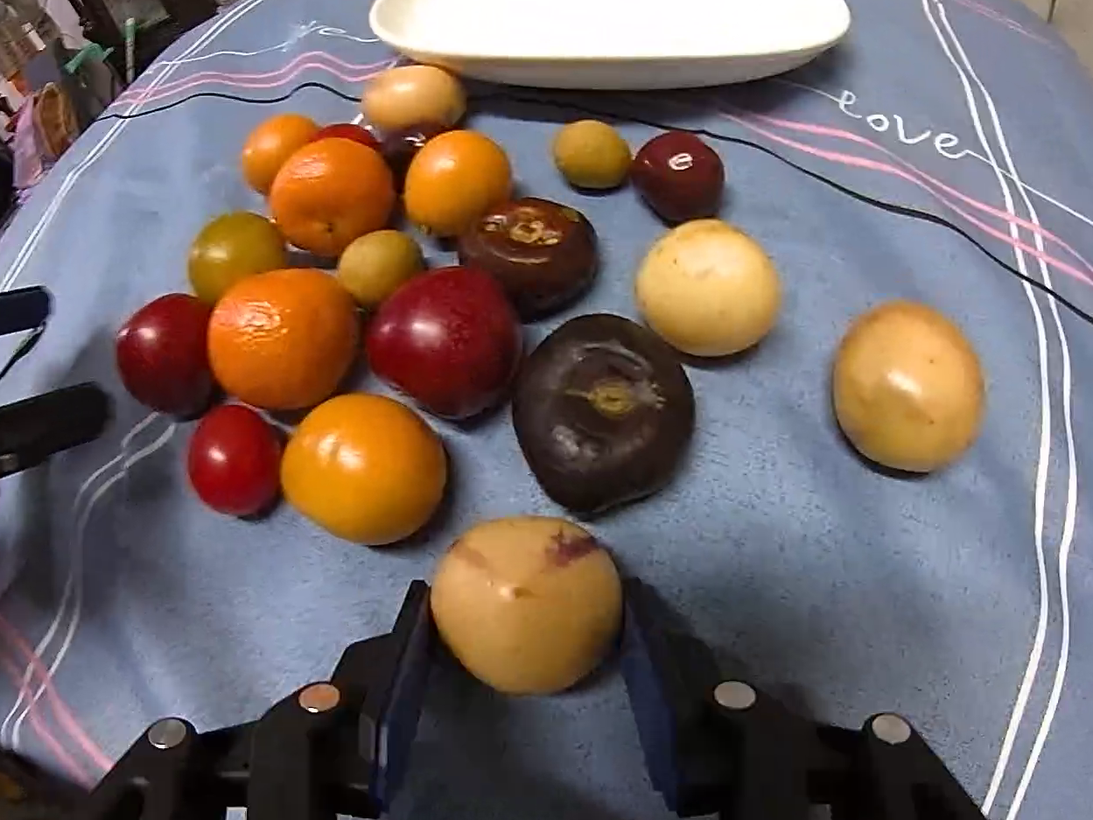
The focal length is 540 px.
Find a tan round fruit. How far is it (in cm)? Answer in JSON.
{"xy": [528, 596], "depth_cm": 9.8}
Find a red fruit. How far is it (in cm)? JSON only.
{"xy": [446, 339], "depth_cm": 12.3}
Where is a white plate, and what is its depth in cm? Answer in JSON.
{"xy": [582, 3], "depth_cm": 22.5}
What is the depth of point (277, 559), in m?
0.137
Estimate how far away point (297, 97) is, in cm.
23.2
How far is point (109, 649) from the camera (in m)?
0.132
